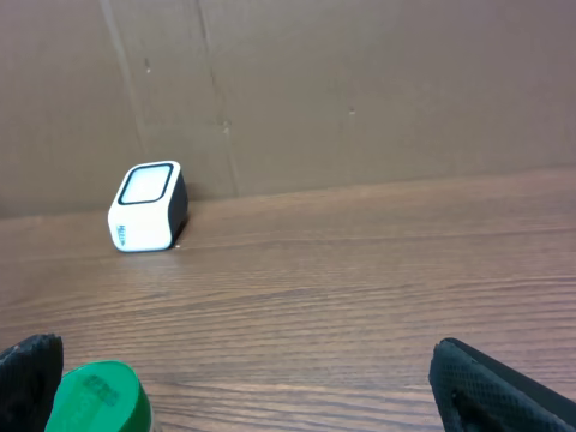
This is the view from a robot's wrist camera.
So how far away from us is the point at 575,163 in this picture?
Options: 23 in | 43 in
23 in
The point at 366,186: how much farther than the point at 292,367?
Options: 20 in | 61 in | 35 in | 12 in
12 in
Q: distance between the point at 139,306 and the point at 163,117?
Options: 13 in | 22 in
13 in
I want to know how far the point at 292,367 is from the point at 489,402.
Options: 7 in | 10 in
10 in
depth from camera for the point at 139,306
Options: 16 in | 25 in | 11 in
16 in
